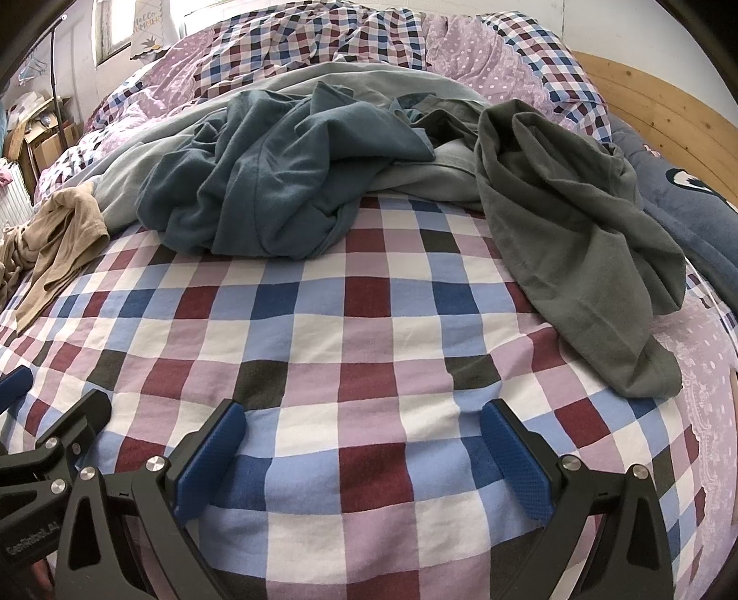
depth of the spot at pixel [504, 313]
about 15.1 cm

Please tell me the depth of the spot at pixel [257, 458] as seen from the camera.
about 8.4 cm

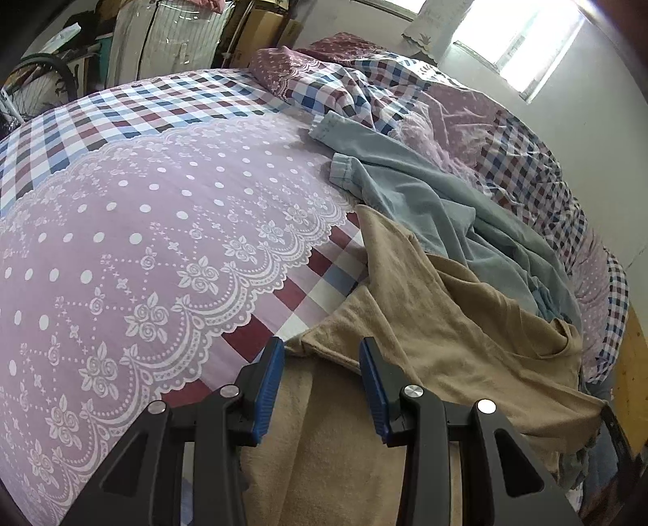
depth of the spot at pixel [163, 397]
about 9.4 cm

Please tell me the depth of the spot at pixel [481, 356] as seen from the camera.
about 20.8 cm

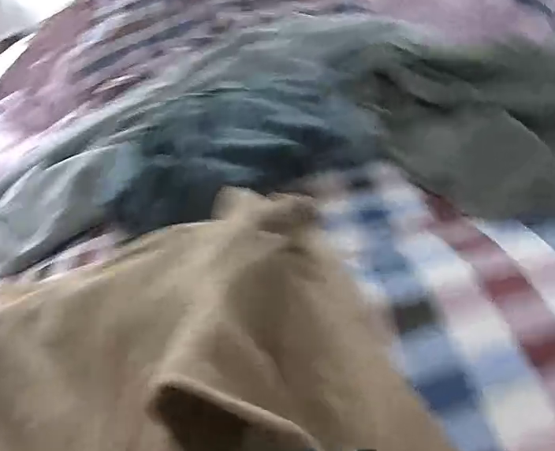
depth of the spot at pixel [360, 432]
about 16.0 cm

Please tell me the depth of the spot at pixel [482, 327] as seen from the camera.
about 20.3 cm

